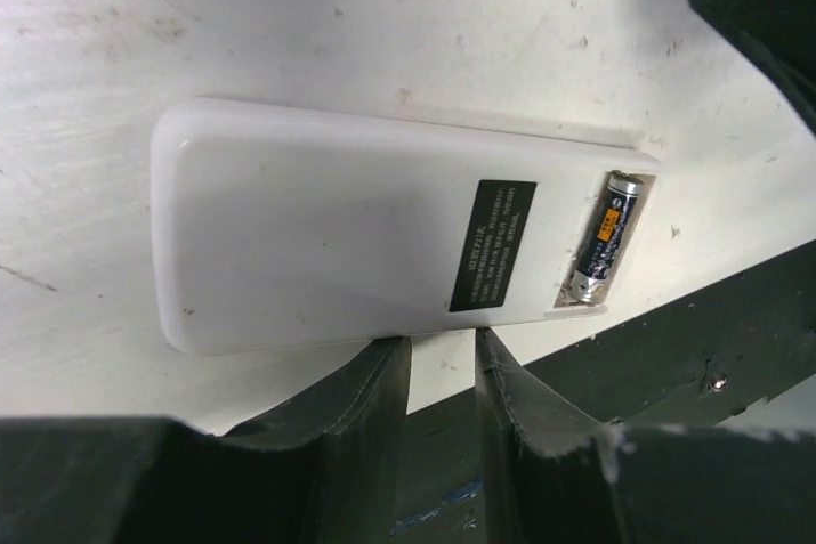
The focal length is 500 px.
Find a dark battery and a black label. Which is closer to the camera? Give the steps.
Dark battery: at (603, 246), depth ≈ 14.9 cm
Black label: at (501, 202), depth ≈ 12.2 cm
Depths: 12.2 < 14.9
Answer: black label
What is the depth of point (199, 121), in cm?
8.5
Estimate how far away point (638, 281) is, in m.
0.195
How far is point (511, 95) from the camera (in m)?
0.127
